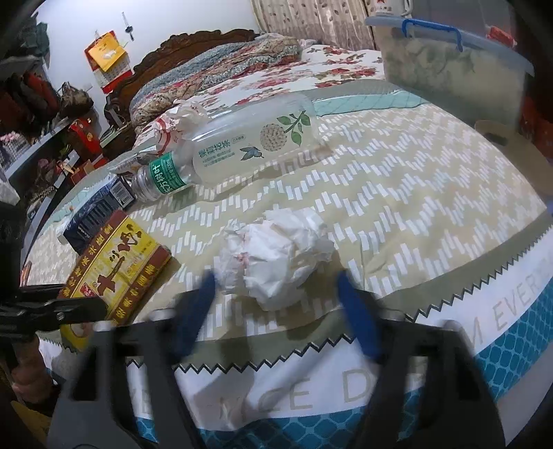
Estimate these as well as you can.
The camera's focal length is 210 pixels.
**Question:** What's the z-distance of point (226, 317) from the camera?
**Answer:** 12.4 centimetres

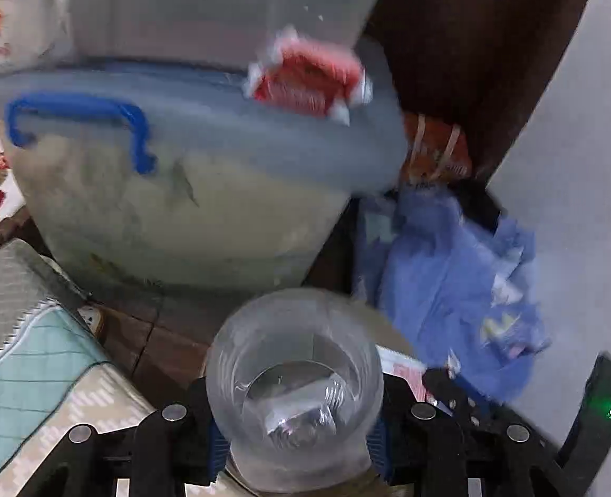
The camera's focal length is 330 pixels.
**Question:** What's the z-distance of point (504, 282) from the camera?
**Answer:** 60.8 centimetres

